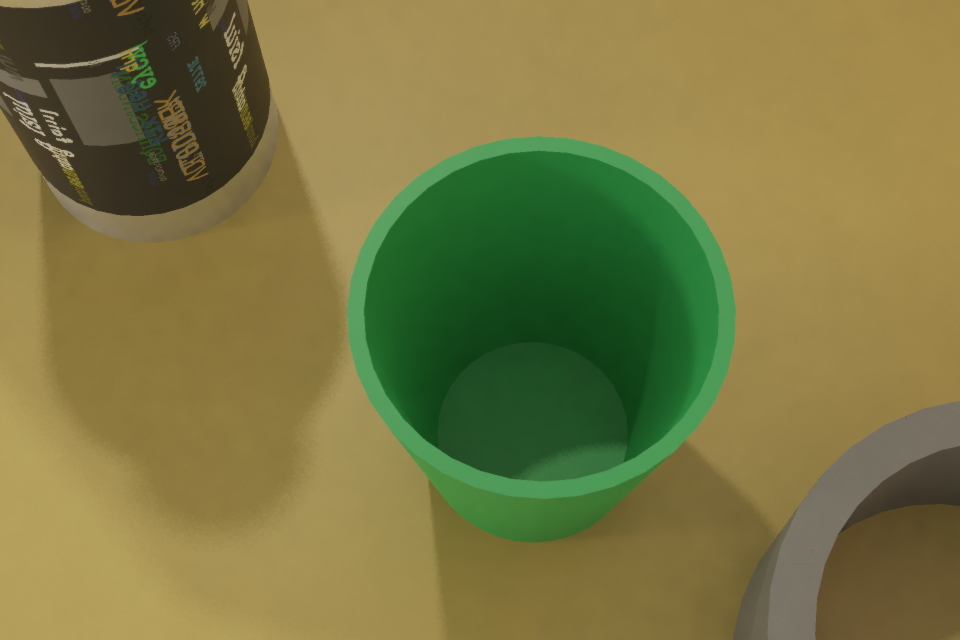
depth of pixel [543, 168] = 290 millimeters
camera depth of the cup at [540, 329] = 345 millimeters
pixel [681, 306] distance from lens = 295 millimeters
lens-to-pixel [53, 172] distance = 341 millimeters
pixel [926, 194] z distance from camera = 367 millimeters
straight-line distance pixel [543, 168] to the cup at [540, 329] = 63 millimeters
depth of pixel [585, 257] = 314 millimeters
